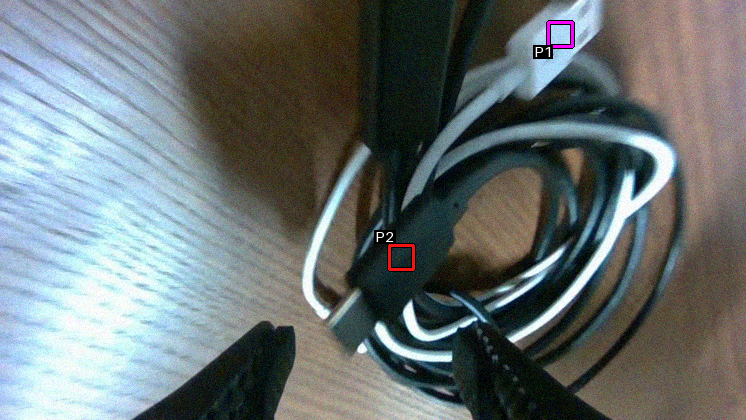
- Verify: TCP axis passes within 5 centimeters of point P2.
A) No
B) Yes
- B
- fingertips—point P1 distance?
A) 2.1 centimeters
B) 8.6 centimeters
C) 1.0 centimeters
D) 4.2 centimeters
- B
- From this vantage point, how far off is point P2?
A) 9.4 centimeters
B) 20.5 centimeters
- A
